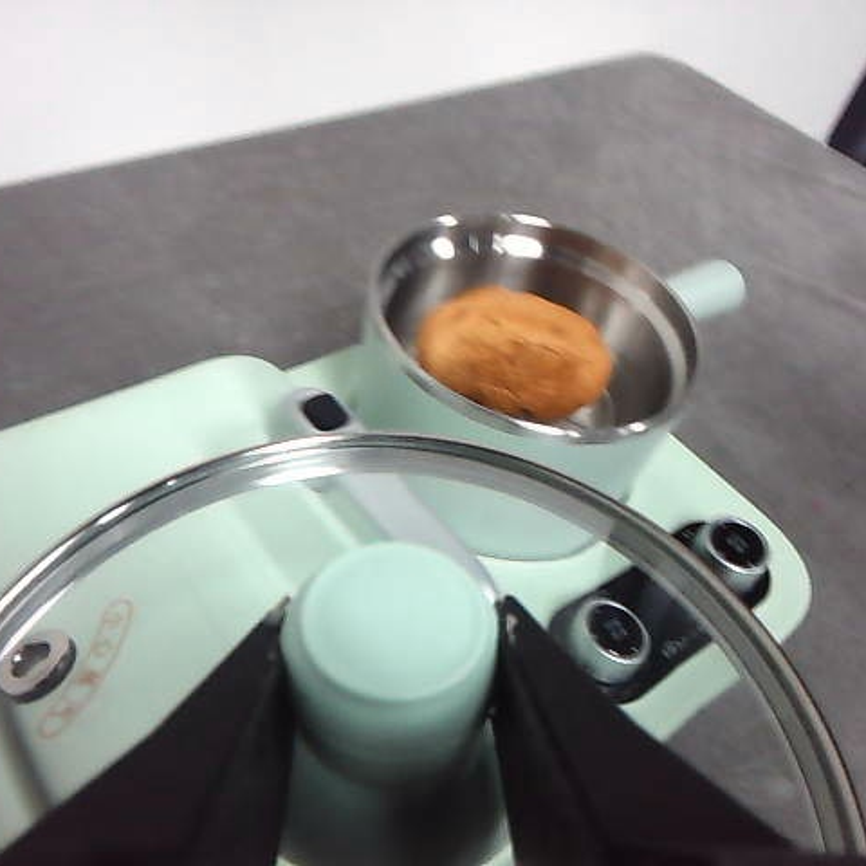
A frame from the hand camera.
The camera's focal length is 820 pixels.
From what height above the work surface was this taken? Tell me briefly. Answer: The camera is 37.4 cm above the work surface.
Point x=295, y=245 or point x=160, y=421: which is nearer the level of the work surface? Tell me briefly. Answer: Of point x=295, y=245 and point x=160, y=421, point x=295, y=245 is lower.
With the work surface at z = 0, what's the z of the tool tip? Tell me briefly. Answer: The tool tip's height over the work surface is 26.4 cm.
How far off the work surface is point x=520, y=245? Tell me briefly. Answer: Point x=520, y=245 is 12.7 cm above the work surface.
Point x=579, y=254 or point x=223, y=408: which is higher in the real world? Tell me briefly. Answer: Of point x=579, y=254 and point x=223, y=408, point x=579, y=254 is higher.
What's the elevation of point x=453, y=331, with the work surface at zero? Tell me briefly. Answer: Relative to the work surface, the height of point x=453, y=331 is 12.8 cm.
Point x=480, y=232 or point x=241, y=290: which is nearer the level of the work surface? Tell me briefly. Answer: Of point x=480, y=232 and point x=241, y=290, point x=241, y=290 is lower.
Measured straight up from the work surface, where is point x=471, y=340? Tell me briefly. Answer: Point x=471, y=340 is 12.9 cm above the work surface.
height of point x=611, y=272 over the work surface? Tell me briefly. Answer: Measured up from the work surface, point x=611, y=272 is at 12.7 cm.
